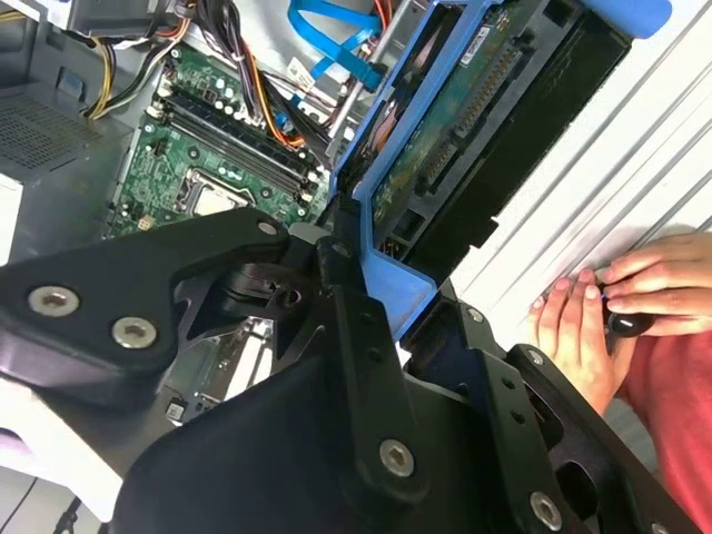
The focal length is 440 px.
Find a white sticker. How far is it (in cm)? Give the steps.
Pixel: (297, 71)
Opposite edges: (289, 63), (312, 86)
Size in pixels = √((312 - 289)² + (86 - 63)²) = 33 px
Actual size ≈ 2.5 cm
Depth = focal length · actual size / size in pixels = 440 · 2.5 / 33 = 33.3 cm
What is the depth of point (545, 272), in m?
0.476
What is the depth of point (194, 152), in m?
0.410
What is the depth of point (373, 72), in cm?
21.5
